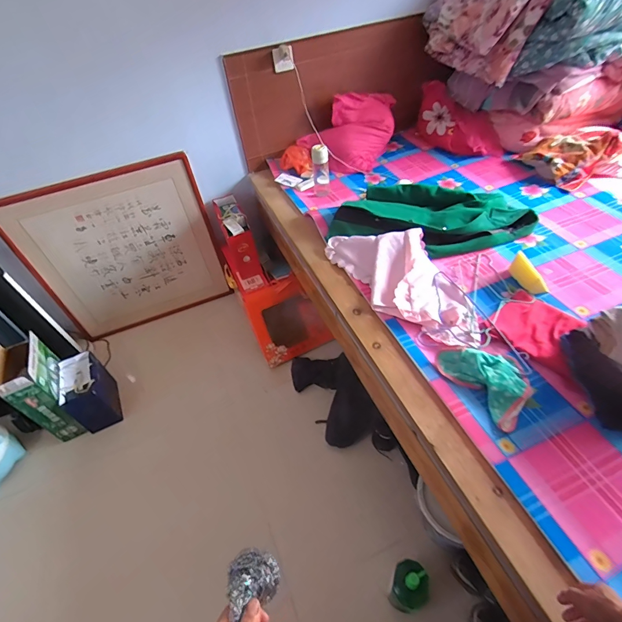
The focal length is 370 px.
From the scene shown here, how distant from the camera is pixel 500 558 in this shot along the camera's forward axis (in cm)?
74.3

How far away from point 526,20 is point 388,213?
110.4 centimetres

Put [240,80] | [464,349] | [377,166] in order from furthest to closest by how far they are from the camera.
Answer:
1. [377,166]
2. [240,80]
3. [464,349]

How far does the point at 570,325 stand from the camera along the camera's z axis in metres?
1.012

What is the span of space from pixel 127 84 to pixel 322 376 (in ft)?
6.048

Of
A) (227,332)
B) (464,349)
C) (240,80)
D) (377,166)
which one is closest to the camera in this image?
(464,349)

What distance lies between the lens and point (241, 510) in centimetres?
148.2

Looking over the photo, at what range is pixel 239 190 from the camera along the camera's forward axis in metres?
1.843

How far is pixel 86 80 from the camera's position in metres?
1.978

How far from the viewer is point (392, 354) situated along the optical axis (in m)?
1.022

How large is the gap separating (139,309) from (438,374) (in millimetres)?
1614

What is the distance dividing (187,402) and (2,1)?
83.96 inches

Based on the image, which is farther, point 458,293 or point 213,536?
point 213,536

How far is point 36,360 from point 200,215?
91.7 centimetres

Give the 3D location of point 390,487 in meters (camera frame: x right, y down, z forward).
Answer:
(0.298, 0.663, 1.371)

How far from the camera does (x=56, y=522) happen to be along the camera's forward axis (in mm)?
1381

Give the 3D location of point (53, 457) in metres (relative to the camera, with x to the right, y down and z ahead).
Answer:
(-1.078, 0.615, 1.531)

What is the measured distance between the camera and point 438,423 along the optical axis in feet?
2.902

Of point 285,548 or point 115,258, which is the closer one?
point 285,548

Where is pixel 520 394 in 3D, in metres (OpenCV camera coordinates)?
(0.514, 0.203, 0.895)

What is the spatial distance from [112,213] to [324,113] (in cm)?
118.1

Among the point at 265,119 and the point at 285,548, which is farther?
the point at 265,119

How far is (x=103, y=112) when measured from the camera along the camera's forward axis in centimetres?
207.6
